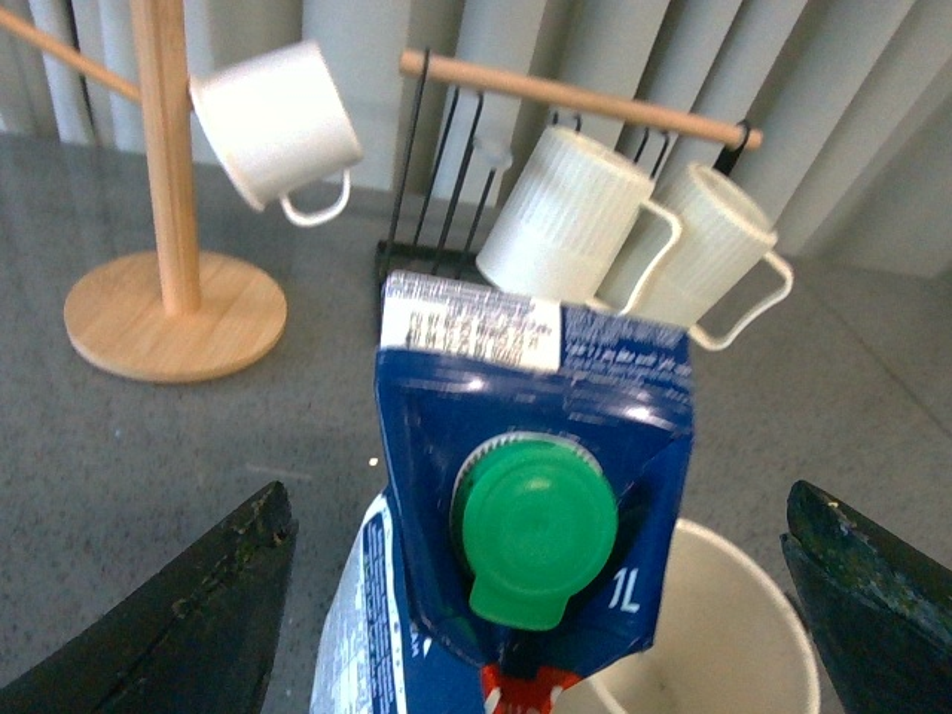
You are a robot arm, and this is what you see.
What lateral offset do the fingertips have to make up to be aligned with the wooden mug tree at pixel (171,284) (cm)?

19.1 centimeters to the left, approximately.

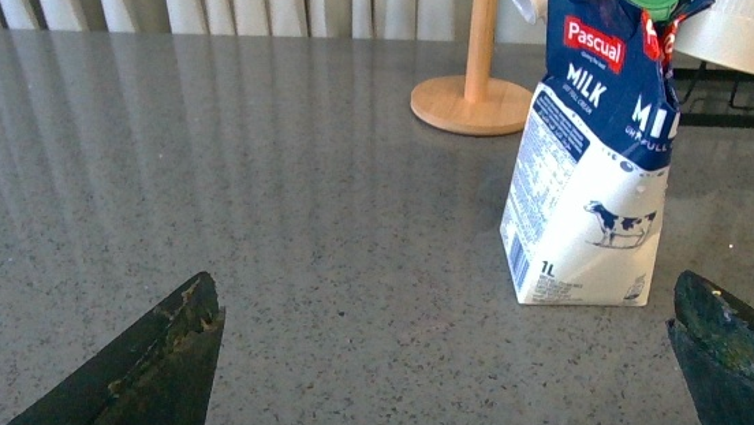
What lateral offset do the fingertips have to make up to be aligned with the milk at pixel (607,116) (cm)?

9.2 centimeters to the right, approximately.

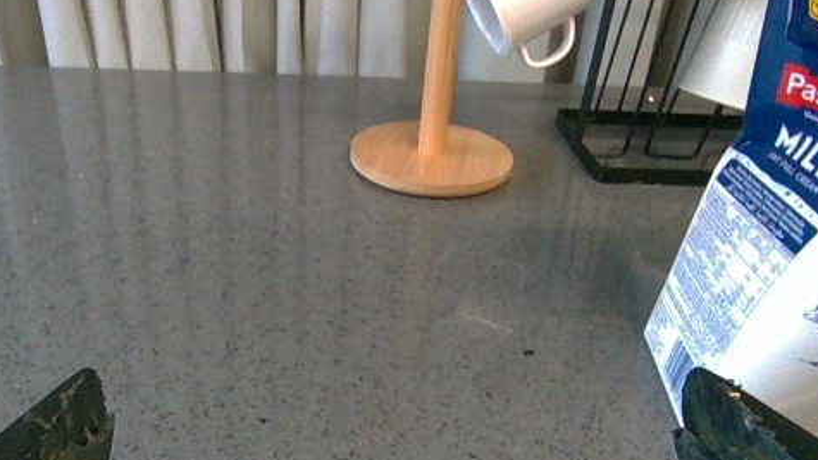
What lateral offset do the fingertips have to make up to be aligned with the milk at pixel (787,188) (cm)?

17.2 centimeters to the right, approximately.

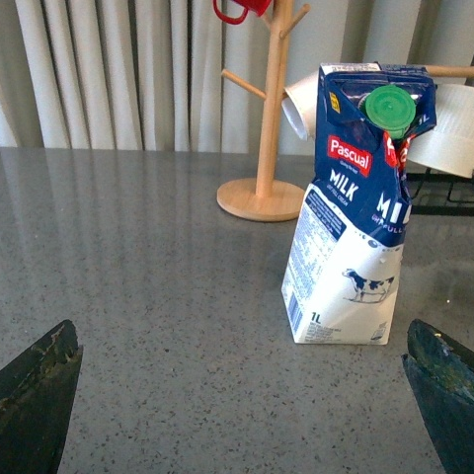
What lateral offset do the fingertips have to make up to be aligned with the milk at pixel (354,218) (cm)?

9.1 centimeters to the right, approximately.

